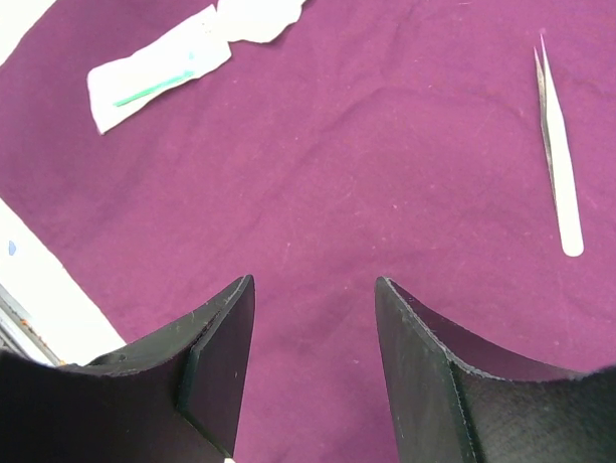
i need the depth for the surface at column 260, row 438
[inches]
9.1
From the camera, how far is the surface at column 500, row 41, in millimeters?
253
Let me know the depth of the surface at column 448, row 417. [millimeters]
66
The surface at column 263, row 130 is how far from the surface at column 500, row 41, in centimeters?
16.8
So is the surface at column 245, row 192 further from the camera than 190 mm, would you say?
yes
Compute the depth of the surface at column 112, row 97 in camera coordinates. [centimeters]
33.0
